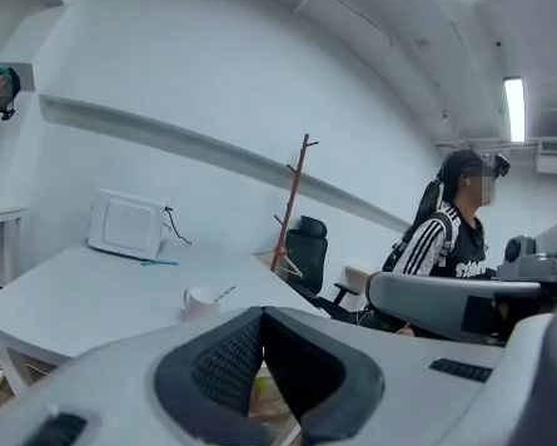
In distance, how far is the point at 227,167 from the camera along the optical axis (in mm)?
1358

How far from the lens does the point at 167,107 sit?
0.964m

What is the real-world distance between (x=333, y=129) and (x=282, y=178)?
2.264 feet

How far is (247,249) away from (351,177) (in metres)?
1.221

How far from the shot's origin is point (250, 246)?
5.031 ft

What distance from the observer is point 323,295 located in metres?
2.017

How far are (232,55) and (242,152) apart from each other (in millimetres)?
765

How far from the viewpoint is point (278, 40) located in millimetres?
1247

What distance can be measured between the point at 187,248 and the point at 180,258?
20.0 centimetres

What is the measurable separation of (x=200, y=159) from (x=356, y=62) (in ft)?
6.815

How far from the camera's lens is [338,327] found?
8.1 centimetres

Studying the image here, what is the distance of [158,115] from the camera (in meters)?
0.948

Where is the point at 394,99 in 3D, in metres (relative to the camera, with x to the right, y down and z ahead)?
(1.631, -1.665, 2.112)

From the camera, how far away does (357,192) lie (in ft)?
6.127

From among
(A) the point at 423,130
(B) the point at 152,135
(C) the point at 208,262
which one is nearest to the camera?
(C) the point at 208,262

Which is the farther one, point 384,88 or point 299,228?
point 384,88

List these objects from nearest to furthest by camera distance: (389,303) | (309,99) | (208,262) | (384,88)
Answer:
(389,303) < (208,262) < (309,99) < (384,88)

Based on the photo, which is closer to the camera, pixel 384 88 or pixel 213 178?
pixel 213 178

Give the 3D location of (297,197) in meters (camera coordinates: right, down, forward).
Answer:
(0.169, -0.229, 1.679)

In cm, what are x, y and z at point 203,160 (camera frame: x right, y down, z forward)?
(-54.4, -45.3, 126.6)

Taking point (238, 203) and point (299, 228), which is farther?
point (299, 228)

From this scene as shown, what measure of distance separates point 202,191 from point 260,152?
0.518 m

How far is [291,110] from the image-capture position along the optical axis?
139.8 cm
